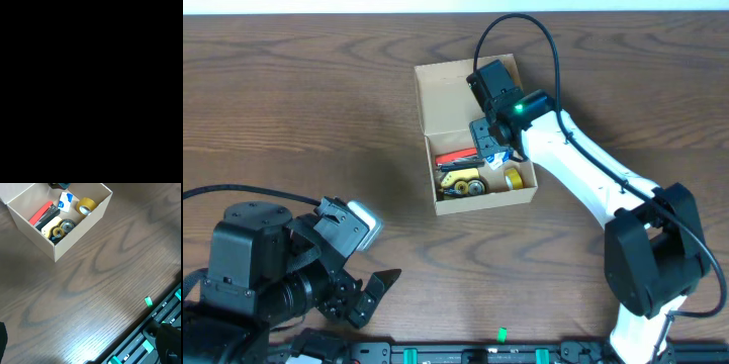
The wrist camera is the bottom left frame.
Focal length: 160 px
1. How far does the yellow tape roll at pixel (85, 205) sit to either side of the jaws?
right 1.2 cm
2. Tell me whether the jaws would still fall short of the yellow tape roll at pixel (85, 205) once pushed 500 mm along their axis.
no
